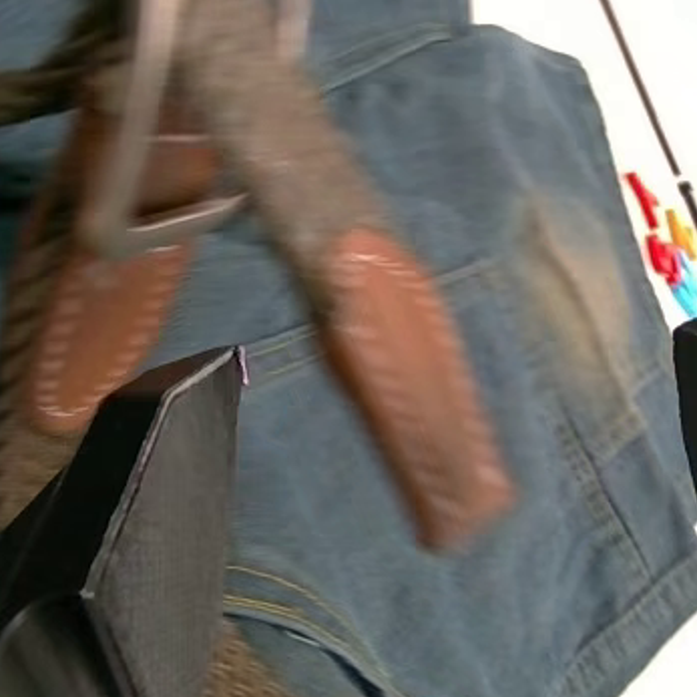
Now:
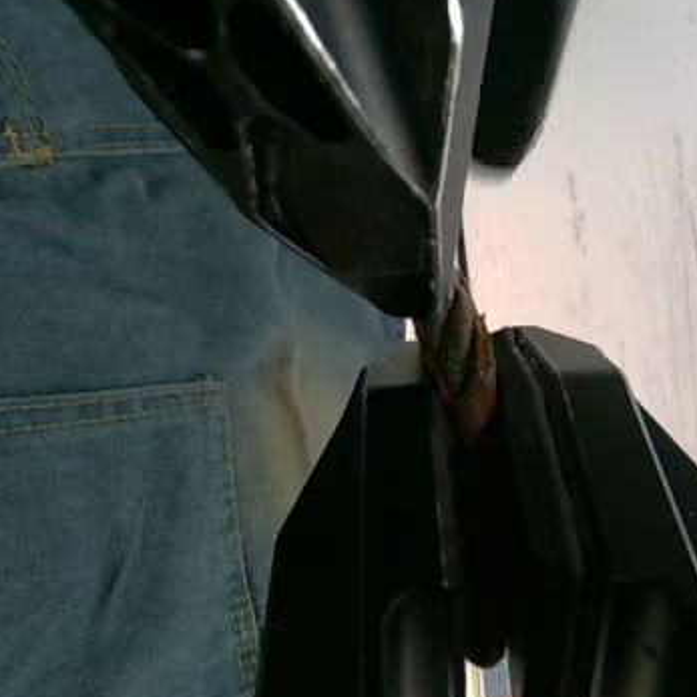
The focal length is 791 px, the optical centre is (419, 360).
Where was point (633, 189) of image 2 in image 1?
out of view
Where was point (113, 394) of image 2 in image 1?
hidden
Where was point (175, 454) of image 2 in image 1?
[481, 331]
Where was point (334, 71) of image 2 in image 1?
moved
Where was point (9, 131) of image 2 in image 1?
hidden
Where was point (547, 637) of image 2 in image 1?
on the gripper
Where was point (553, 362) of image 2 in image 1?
on the gripper
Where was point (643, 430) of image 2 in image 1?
on the gripper
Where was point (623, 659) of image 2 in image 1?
on the gripper
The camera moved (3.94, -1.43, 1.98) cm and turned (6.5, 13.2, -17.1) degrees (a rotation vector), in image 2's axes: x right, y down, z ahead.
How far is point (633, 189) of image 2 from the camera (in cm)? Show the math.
In image 1: out of view, so can't triangulate
Depth ≈ 63.9 cm
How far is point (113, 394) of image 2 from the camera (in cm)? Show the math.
In image 1: hidden, so can't triangulate
Depth ≈ 25.9 cm
